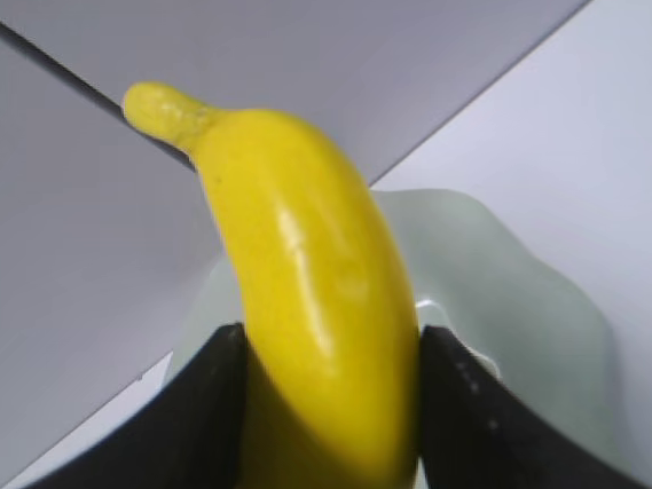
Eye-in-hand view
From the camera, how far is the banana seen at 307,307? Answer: Around 0.097 meters.
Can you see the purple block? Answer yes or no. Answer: no
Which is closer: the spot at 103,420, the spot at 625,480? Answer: The spot at 625,480 is closer to the camera.
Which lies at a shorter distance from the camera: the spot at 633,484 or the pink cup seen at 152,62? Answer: I don't see any pink cup in this image.
